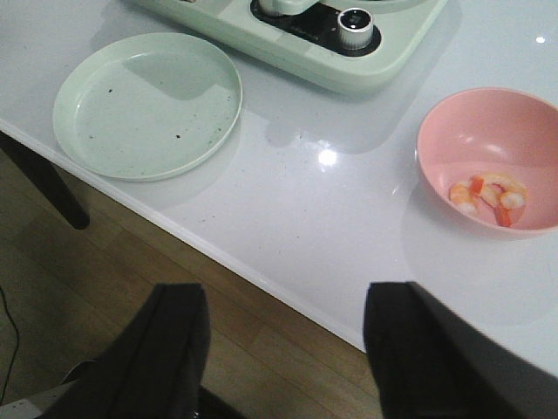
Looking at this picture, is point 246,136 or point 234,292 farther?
point 234,292

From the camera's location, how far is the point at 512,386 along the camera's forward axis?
0.227 feet

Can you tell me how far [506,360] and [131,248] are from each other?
122.9 centimetres

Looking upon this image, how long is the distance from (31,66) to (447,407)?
1.785 feet

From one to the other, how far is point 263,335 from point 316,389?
175 millimetres

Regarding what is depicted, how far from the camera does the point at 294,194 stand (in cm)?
39.0

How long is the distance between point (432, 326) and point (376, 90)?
0.34 meters

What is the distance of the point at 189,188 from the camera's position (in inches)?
15.55

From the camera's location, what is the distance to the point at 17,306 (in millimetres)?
1160

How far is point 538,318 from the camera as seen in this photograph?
33.1cm

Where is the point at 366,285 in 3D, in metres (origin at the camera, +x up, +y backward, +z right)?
(-0.069, -0.348, 0.073)

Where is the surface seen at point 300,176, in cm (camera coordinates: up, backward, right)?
(2.1, -39.8, 2.2)

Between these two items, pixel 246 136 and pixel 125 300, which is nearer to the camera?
pixel 246 136

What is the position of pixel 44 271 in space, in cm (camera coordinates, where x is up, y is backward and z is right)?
(-19.8, -120.2, -64.3)

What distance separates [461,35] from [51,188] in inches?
37.40

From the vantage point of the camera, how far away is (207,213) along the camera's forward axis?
0.38m

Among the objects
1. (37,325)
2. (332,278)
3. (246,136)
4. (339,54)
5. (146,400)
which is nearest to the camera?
(146,400)

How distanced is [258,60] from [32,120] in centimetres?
24.4

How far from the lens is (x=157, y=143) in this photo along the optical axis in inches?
16.35

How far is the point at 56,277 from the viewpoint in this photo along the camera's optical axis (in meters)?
1.19

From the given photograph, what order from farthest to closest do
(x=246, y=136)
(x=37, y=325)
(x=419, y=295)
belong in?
(x=37, y=325), (x=246, y=136), (x=419, y=295)

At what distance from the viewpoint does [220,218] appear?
1.245ft

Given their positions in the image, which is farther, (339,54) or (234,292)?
(234,292)
